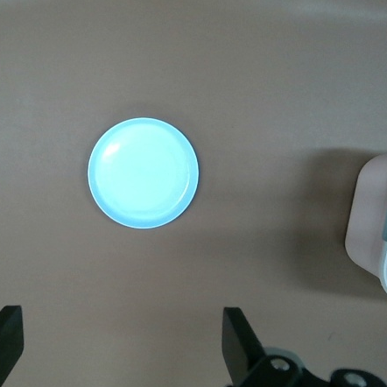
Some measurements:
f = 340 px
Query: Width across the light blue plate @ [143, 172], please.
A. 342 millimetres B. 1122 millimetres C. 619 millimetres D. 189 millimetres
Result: D. 189 millimetres
